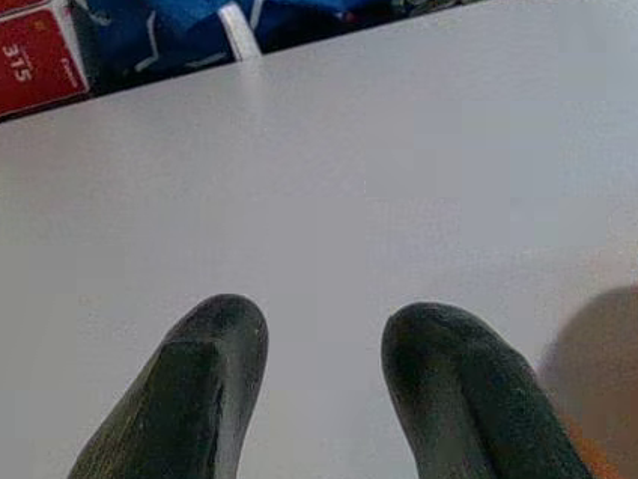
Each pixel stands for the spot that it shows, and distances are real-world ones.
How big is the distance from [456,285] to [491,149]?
0.442 ft

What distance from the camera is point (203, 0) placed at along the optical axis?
0.657 m

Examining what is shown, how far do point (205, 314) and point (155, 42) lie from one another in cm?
68.6

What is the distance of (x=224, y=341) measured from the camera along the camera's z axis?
80 millimetres

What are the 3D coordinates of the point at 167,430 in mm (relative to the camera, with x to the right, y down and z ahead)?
(-16, 20, 63)

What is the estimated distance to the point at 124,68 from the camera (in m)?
0.747

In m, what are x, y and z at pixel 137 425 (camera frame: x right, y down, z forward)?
(-0.020, 0.020, 0.064)

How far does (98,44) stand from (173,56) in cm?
12.4

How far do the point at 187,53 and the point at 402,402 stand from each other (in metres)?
0.670

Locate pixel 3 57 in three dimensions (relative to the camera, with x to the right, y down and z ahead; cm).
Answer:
(-37.6, -21.7, 70.3)

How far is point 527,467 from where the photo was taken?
6.1cm

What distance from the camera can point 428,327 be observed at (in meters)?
0.087

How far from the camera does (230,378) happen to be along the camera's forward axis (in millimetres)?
75

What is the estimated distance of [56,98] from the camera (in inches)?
28.98

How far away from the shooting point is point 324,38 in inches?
28.80

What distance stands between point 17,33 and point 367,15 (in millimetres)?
412

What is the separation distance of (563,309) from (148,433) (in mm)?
248

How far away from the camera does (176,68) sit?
2.371 feet
